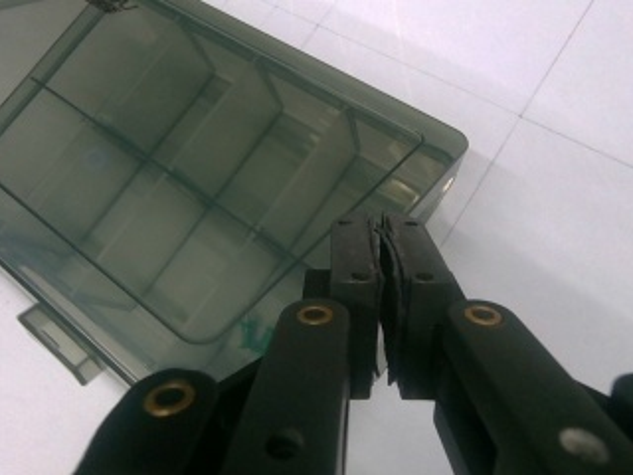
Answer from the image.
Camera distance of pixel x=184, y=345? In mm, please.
about 202 millimeters

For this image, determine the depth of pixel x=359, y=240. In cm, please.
about 9.7 centimeters

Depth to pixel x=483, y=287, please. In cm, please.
about 18.3 centimeters

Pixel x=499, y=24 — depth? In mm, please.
about 216 millimeters

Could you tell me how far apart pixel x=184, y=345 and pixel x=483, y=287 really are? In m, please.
about 0.137 meters

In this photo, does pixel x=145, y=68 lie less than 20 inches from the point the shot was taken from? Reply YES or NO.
YES

